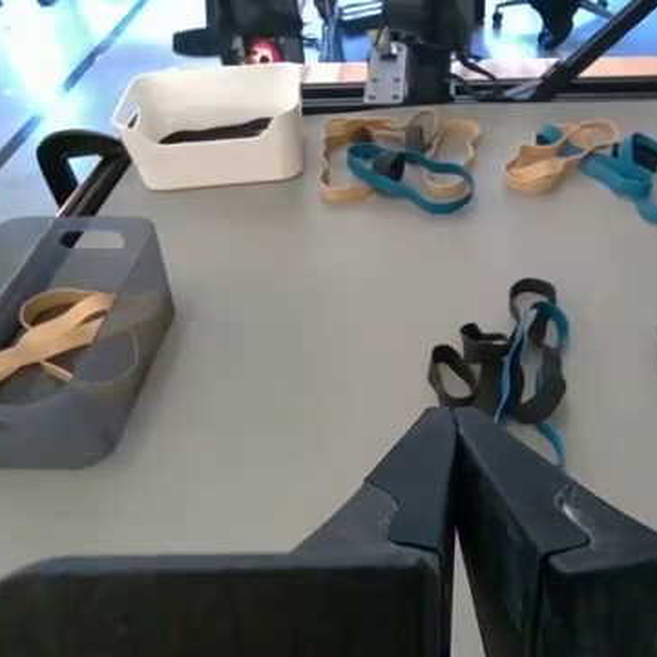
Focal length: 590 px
What depth direction, closer to the camera or farther from it, takes the dark grey basket near (35, 422) to the white basket near (185, 99)?
Options: closer | farther
Answer: farther
Estimate the width of the white basket near (185, 99): is it above 8 cm?
Options: No | Yes
Answer: Yes
Should the white basket near (185, 99) go down or up in the frame in order to reach the dark grey basket near (35, 422)?
Options: down | up
Answer: down
